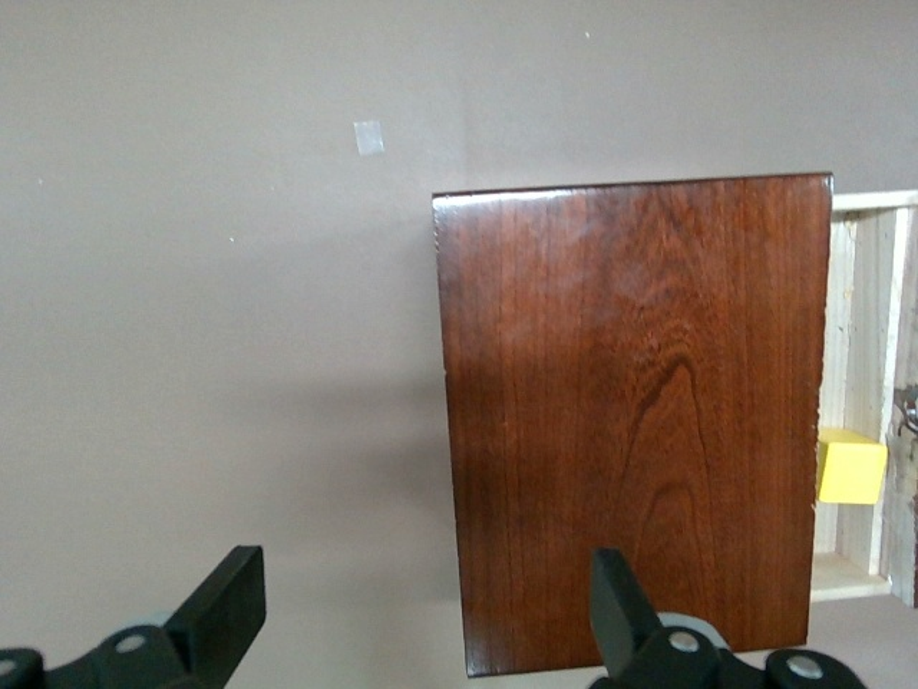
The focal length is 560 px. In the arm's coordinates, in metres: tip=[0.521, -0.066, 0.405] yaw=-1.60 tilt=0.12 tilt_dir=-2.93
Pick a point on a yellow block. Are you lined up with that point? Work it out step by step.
Yellow block: pixel (852, 460)
Going straight down, the gripper lands at: (440, 330)
Gap right in the image ≈ 0.324 m
Gap up in the image ≈ -0.087 m
Image right, in the arm's axes = (cos(yaw), sin(yaw)) = (cos(-1.60), sin(-1.60)) = (-0.029, -1.000)
Image up, in the arm's axes = (-sin(yaw), cos(yaw)) = (1.000, -0.029)
Move = gap right × image right + gap up × image up = 0.324 × (-0.029, -1.000) + (-0.087) × (1.000, -0.029) = (-0.096, -0.321) m
Target = tip + move = (0.521, -0.066) + (-0.096, -0.321) = (0.425, -0.387) m
Distance to move = √((-0.096)² + (-0.321)²) = 0.335 m
Lined up (within 0.02 m)? 0.335 ≥ 0.02, so no
